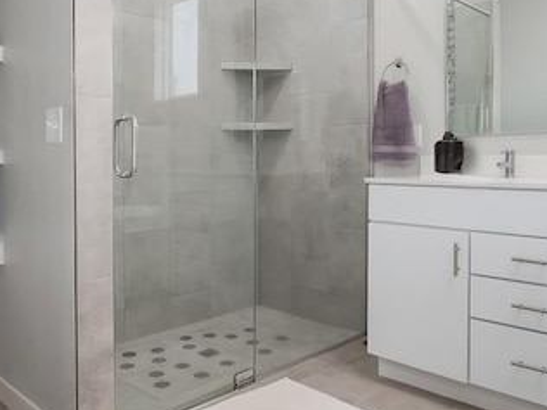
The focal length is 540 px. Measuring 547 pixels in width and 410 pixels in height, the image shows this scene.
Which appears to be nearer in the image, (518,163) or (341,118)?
(518,163)

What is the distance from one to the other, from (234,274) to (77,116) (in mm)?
1024

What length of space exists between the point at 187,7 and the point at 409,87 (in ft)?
4.10

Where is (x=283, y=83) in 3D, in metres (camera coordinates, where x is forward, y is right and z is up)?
(2.60, 0.05, 0.59)

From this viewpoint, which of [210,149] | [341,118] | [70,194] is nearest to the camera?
[70,194]

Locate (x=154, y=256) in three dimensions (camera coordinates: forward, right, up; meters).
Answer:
(2.15, -0.46, -0.20)

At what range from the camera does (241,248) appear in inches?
98.1

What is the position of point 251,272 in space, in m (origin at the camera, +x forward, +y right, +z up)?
(2.53, -0.10, -0.31)

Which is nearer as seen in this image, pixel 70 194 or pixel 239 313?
pixel 70 194

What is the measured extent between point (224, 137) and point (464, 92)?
1.20m

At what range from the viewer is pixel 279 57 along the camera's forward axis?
2555mm

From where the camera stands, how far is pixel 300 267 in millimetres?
2799

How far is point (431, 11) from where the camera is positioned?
2694 mm

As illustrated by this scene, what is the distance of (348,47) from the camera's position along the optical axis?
288 centimetres

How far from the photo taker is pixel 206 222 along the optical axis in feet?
7.72

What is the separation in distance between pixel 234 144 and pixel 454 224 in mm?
988

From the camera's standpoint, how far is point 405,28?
281 centimetres

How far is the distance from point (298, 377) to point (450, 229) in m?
0.97

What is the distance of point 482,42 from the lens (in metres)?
2.52

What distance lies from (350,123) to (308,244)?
685mm

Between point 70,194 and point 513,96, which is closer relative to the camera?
point 70,194

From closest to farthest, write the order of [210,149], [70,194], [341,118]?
[70,194], [210,149], [341,118]

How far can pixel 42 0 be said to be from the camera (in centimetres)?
191
